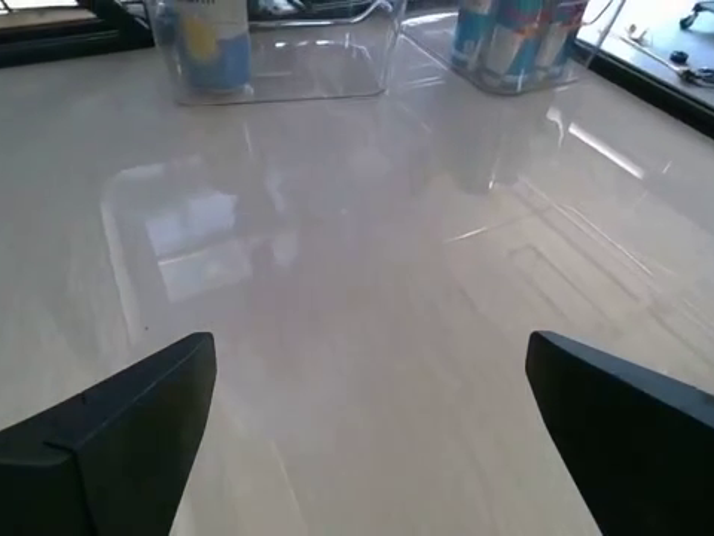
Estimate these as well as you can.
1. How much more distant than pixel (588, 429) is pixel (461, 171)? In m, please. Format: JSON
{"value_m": 0.357}
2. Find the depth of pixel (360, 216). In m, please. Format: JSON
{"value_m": 0.392}
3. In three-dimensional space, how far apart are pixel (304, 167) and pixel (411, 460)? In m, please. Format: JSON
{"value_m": 0.270}
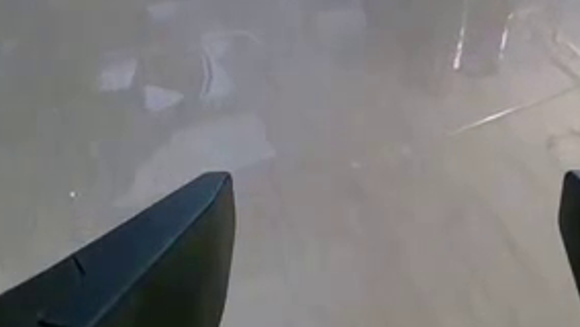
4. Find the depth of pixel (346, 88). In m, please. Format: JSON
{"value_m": 0.365}
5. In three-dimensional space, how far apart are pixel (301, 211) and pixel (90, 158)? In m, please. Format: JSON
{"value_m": 0.106}
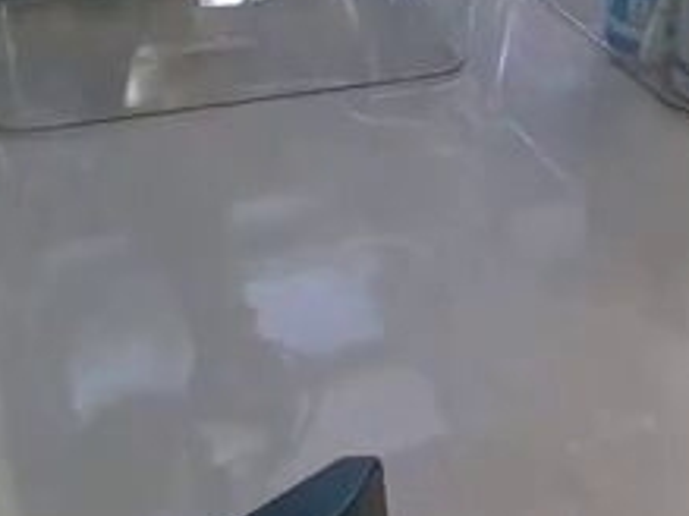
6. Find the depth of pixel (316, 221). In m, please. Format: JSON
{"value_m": 0.423}
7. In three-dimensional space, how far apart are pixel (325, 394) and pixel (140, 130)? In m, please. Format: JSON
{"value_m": 0.200}
